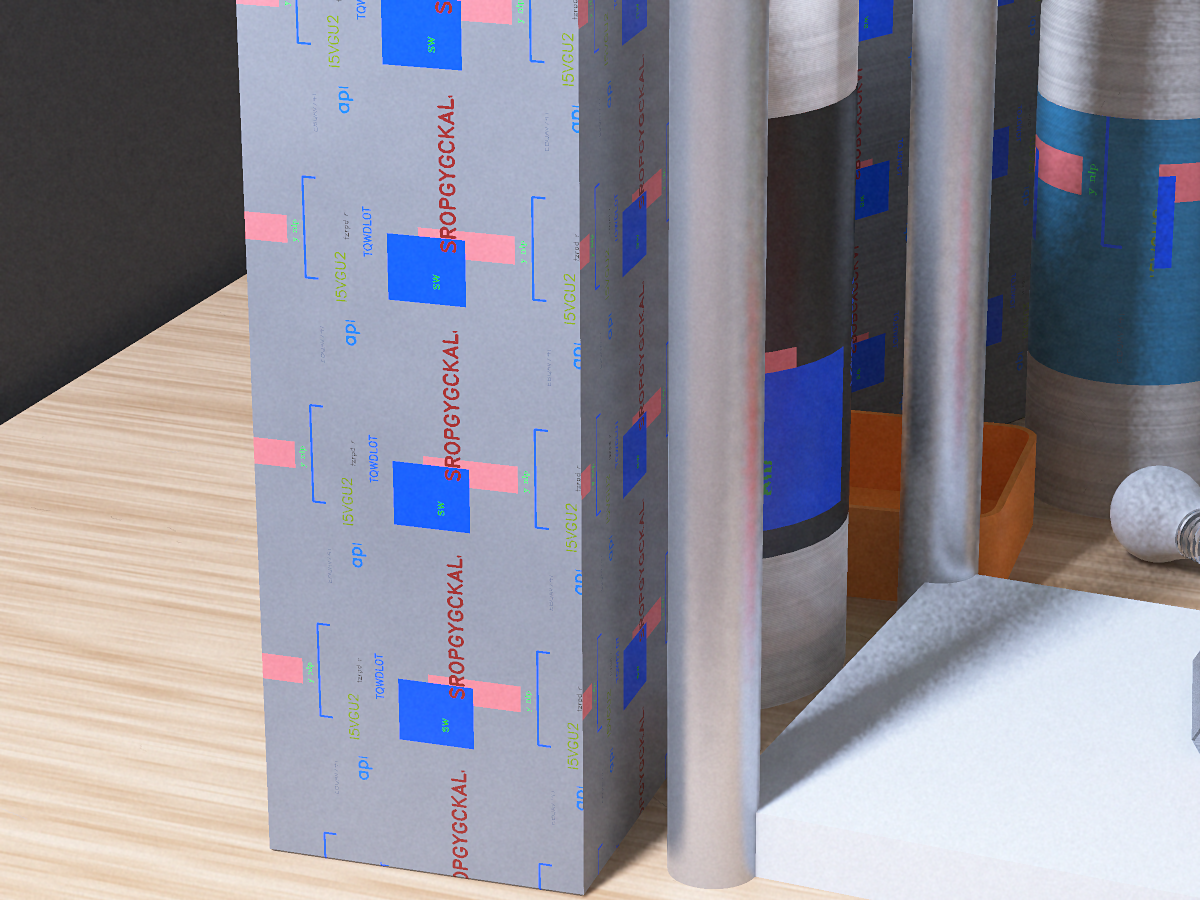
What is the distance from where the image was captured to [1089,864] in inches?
31.21

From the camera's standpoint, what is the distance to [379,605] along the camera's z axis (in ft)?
2.638

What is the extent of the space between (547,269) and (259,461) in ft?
0.273

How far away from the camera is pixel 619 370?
2.615 ft

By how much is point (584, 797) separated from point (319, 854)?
6.7 cm

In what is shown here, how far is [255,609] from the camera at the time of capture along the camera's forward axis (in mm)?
966

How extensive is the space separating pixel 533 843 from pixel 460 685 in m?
0.039

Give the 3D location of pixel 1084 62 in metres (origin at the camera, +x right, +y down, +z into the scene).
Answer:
(0.129, -0.103, 0.985)

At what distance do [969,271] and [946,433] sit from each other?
0.140 ft

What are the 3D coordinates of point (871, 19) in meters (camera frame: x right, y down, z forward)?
(0.074, -0.118, 1.007)

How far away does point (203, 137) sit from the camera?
1.218m

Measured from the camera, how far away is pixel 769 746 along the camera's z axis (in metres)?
0.849

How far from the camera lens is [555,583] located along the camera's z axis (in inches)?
31.06

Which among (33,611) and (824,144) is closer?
(824,144)

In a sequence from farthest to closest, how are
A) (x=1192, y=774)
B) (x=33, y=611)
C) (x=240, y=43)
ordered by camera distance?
(x=33, y=611) → (x=1192, y=774) → (x=240, y=43)

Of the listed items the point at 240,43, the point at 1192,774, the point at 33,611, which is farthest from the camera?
the point at 33,611

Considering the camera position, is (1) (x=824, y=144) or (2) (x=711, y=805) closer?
(2) (x=711, y=805)

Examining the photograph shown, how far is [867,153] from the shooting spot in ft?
3.346

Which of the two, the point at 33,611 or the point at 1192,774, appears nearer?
the point at 1192,774

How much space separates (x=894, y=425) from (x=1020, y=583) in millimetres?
102

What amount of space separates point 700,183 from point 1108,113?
0.835 feet

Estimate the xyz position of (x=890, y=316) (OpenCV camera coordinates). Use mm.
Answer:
(82, -38, 1045)

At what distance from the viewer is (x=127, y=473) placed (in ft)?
3.480
